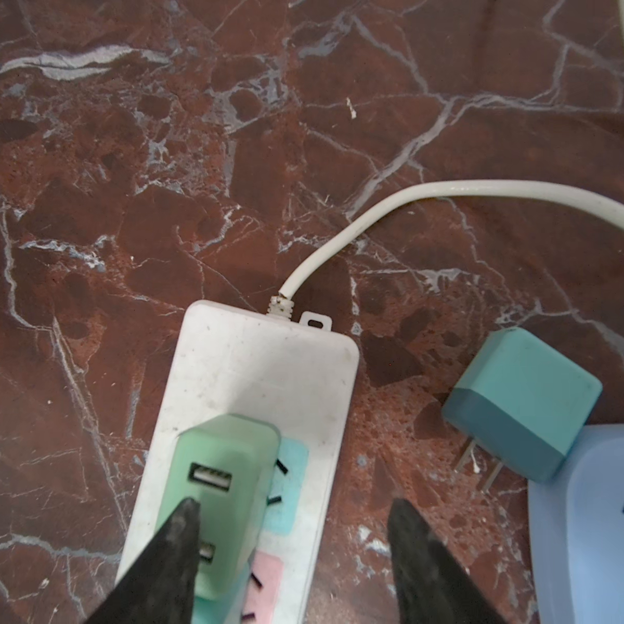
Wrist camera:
Input: Looking at this image, which object is farther from the gripper's fingertips: the light green plug near x=221, y=486 or the white power strip?
Output: white power strip
Input: Imagine someone sliding the light green plug near x=221, y=486 over to the loose teal plug near x=522, y=404. Right or left, in the image?
Output: right
